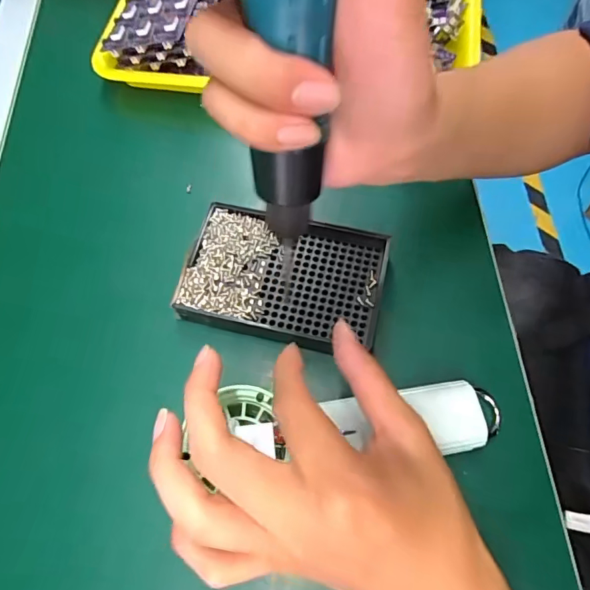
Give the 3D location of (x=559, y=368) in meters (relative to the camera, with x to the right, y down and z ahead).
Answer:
(0.240, 0.067, 0.418)

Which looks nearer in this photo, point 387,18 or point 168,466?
point 387,18

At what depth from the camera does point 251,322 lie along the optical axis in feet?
1.036

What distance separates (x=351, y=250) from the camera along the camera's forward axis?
339 mm

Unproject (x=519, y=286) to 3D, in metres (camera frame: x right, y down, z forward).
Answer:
(0.232, -0.009, 0.475)

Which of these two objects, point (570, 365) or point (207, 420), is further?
point (570, 365)

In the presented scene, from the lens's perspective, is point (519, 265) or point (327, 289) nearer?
point (327, 289)

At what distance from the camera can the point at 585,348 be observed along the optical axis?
16.31 inches

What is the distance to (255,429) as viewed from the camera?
0.244 meters

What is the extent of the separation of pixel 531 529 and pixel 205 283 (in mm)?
259

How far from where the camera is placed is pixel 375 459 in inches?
7.56

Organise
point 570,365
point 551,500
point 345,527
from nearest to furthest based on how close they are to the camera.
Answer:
point 345,527 → point 551,500 → point 570,365

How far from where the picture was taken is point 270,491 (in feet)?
0.597

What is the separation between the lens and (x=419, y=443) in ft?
0.678

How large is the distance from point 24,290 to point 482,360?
483 mm

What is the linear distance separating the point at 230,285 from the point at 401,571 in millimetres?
205

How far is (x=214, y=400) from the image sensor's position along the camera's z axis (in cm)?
19.7

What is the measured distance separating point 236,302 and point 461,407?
0.526ft

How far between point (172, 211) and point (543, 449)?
1.505ft

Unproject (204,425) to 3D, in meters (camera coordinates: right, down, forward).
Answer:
(-0.037, 0.054, 0.190)

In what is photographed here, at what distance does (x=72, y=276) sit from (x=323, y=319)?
1.197 feet

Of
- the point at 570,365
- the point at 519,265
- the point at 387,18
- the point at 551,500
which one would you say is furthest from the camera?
the point at 519,265

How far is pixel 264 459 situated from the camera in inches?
7.44
